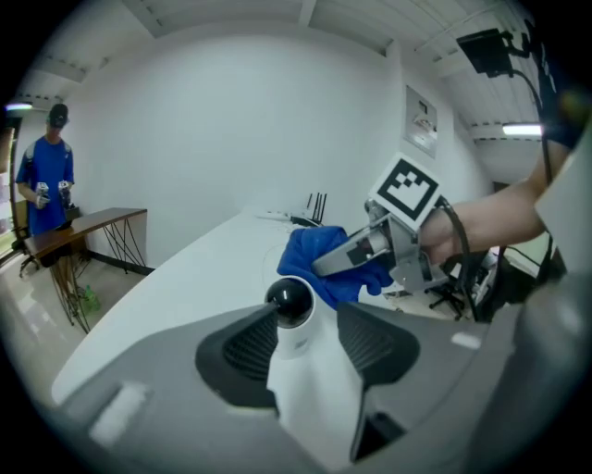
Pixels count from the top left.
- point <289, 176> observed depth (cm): 97.6
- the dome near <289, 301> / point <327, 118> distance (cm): 120.9
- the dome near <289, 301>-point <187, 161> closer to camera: dome near <289, 301>
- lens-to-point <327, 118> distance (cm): 85.4
